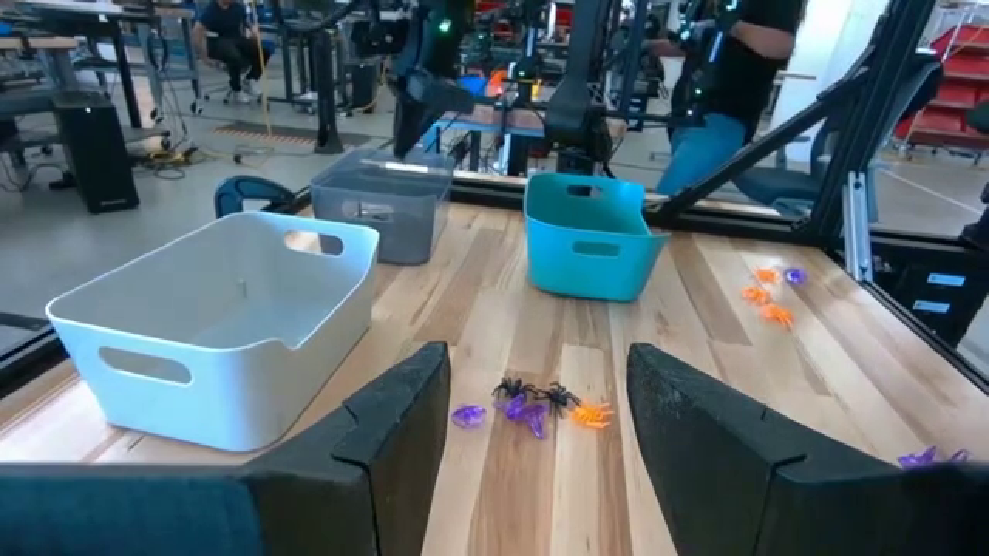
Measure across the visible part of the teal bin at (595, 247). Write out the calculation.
Real size ≈ 12.9 cm
Opposite edges: (528, 230), (663, 245)
Size in the image = √((663 - 528)² + (245 - 230)²) = 136 px
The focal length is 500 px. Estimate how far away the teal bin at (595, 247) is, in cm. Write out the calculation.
Distance from the camera = focal length · real size / size in the image = 500 · 12.9 / 136 = 47.4 cm
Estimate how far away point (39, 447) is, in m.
0.295
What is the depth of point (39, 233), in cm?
254.2
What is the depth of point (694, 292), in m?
0.554
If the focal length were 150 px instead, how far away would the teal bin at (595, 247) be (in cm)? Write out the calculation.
Distance from the camera = focal length · real size / size in the image = 150 · 12.9 / 136 = 14.2 cm
